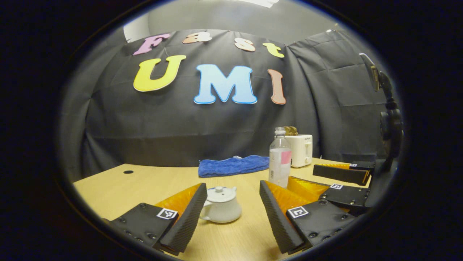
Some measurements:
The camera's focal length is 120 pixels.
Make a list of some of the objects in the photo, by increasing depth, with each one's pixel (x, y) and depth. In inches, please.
1. white teapot: [221, 205], 6.3 in
2. clear plastic bottle: [280, 149], 11.0 in
3. white toaster: [301, 145], 17.9 in
4. yellow letter u: [142, 82], 19.3 in
5. blue towel: [233, 166], 21.4 in
6. blue letter m: [239, 78], 26.0 in
7. brown letter i: [277, 97], 29.3 in

